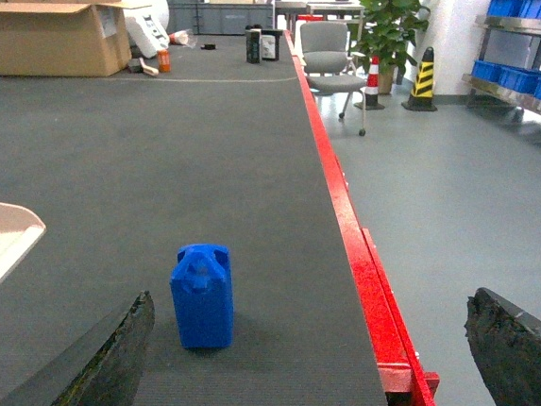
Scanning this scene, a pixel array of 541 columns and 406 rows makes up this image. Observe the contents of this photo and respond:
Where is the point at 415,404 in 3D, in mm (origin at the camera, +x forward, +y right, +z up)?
(302, 117, -163)

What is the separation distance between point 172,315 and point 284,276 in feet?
0.429

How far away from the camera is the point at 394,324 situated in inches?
14.52

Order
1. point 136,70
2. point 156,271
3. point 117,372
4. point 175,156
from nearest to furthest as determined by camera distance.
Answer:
point 117,372 < point 156,271 < point 175,156 < point 136,70

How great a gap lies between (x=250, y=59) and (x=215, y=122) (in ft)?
3.015

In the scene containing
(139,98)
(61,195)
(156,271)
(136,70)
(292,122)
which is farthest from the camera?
(136,70)

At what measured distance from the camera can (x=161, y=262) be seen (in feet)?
1.505

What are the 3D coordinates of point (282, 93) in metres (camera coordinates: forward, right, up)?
(1.234, 0.039, 0.357)

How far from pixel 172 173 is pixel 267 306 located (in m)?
0.391

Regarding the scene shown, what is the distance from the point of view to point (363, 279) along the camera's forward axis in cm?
43.3

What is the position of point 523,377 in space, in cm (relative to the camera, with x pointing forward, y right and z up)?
(8.0, 5.4, -3.7)

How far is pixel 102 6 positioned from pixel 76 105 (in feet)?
1.641

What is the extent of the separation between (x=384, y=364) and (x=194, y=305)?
17.2 cm

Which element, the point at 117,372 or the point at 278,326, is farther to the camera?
the point at 278,326

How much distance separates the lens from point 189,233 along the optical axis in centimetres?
51.6

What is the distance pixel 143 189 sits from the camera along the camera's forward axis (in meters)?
0.640

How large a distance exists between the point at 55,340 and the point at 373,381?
0.290 metres

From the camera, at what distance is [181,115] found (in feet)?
3.313

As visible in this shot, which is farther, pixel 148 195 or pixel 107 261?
pixel 148 195

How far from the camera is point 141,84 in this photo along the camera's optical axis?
1336 mm

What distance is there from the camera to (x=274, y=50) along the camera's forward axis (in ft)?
5.878

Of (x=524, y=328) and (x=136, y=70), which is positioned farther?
(x=136, y=70)

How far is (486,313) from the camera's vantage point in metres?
0.092
